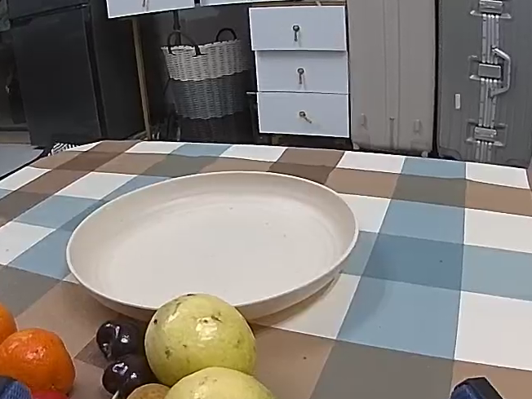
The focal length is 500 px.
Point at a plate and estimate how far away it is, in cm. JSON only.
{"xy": [259, 241], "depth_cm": 36.1}
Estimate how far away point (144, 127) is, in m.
2.311
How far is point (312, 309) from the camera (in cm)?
29.1
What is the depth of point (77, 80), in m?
2.106
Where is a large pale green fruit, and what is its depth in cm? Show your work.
Location: (192, 334)
Edges: (145, 345), (250, 329)
Apparent size = √((250 - 145)² + (345 - 329)²) = 106 px
Actual size ≈ 4.7 cm
Distance = focal length · actual size / apparent size = 500 · 4.7 / 106 = 22.2 cm
